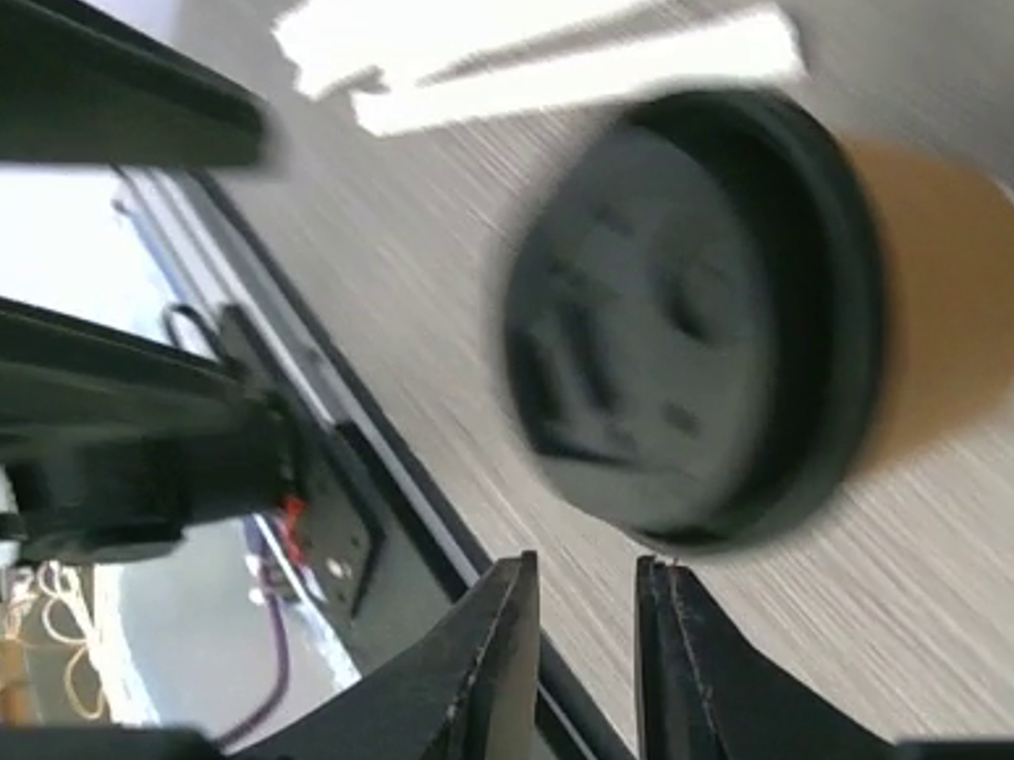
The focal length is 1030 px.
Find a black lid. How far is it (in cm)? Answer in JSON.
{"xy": [693, 302], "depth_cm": 17.0}
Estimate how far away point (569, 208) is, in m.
0.19
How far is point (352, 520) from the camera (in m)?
0.50
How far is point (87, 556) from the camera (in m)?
0.47
